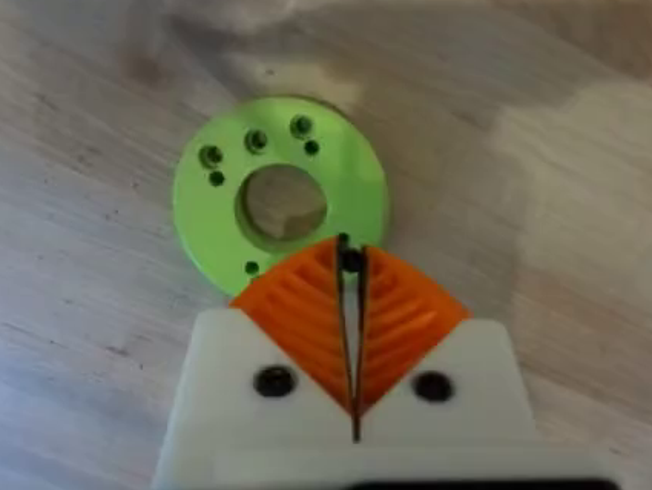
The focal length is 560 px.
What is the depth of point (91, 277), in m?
0.25
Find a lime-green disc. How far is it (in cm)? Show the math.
Position in the image: (279, 131)
Edges: (175, 221), (374, 152)
Apparent size = √((374 - 175)² + (221 - 152)²) = 211 px
Real size ≈ 8.5 cm
Distance from the camera = focal length × real size / apparent size = 560 × 8.5 / 211 = 22.6 cm
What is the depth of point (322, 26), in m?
0.23
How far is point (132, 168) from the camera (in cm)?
24.0
